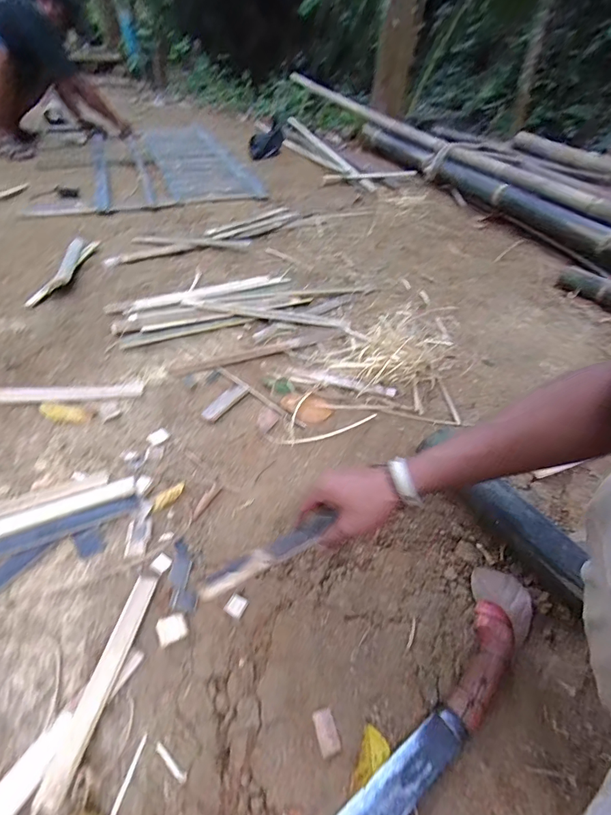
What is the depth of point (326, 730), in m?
0.430
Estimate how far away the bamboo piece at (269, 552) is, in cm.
49.1
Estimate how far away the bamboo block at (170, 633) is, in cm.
49.1
